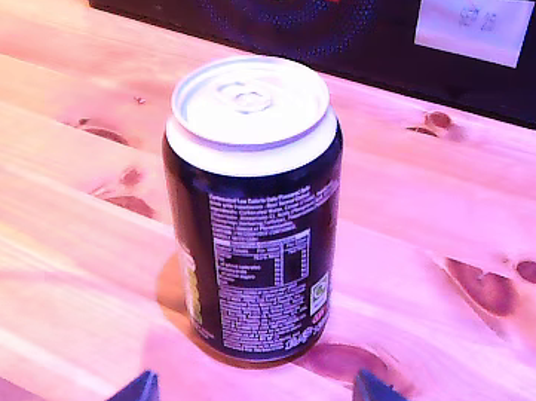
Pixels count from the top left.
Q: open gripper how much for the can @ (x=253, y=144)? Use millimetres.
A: 59 millimetres
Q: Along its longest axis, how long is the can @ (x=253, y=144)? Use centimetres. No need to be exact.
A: 12 centimetres
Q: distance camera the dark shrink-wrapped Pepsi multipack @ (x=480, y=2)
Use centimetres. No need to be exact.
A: 37 centimetres
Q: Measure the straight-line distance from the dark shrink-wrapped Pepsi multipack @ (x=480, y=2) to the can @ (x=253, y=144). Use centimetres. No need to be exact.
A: 23 centimetres
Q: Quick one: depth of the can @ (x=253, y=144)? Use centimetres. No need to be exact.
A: 21 centimetres
